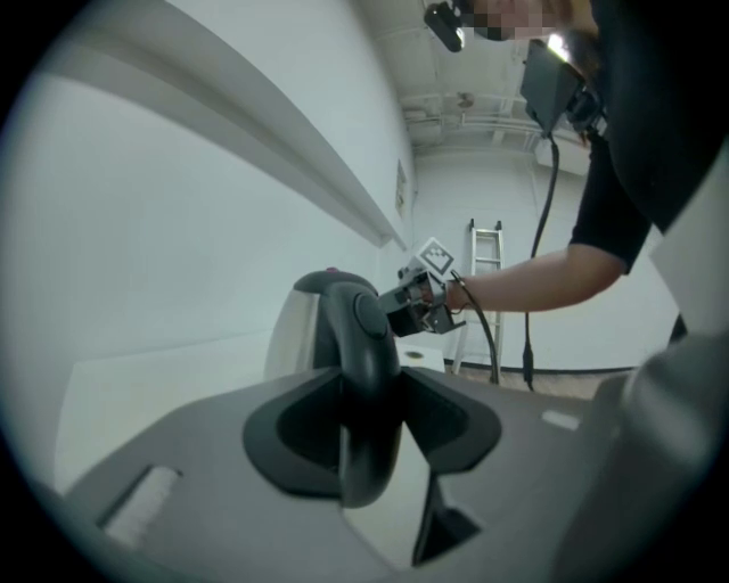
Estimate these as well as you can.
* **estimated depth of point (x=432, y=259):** 10.9 inches
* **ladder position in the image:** (x=486, y=233)
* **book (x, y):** not visible
